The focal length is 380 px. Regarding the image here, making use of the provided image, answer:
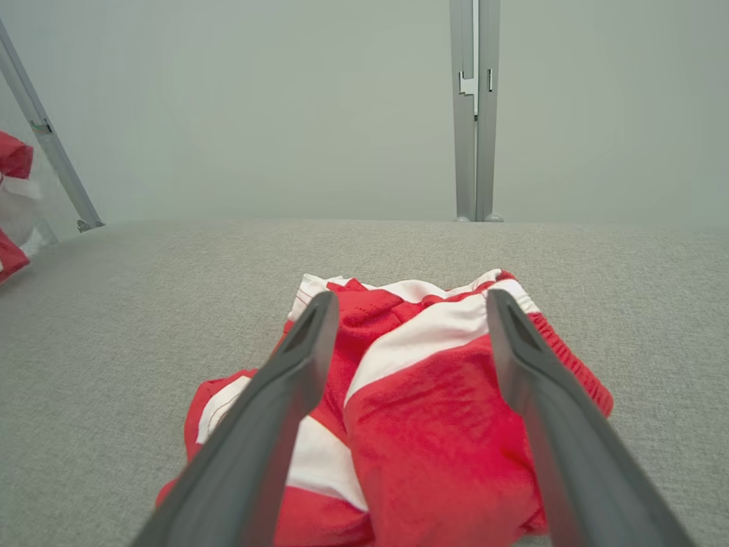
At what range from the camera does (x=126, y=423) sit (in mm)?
227

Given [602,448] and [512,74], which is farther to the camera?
[512,74]

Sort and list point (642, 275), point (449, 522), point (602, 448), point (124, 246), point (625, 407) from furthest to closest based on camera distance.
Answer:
point (124, 246) > point (642, 275) > point (625, 407) > point (449, 522) > point (602, 448)

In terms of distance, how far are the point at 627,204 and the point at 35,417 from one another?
2.468ft

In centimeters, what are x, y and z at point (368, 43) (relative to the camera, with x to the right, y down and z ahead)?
(0.7, -35.9, 58.1)

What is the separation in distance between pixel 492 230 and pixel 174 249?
0.340m

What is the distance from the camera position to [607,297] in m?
0.252

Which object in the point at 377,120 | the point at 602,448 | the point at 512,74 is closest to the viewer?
the point at 602,448

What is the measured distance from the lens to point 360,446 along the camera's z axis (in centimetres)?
13.6

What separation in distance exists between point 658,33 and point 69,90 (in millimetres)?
1061

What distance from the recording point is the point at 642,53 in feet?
1.565

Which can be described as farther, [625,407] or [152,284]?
[152,284]

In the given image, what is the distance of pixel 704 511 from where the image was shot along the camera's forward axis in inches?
5.42

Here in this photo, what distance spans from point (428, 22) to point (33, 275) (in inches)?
23.60

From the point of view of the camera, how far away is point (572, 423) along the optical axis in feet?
0.214

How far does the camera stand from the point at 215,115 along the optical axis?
0.723 m

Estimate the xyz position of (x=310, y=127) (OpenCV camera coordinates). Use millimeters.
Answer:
(-96, -261, 681)

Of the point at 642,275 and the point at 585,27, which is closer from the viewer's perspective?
the point at 642,275

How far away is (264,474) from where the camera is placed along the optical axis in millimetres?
65

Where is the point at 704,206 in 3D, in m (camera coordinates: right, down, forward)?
(0.540, -0.107, 0.540)

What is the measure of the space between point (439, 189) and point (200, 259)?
1.401 ft

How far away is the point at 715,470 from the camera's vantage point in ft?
0.488

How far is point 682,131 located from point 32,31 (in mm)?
1180
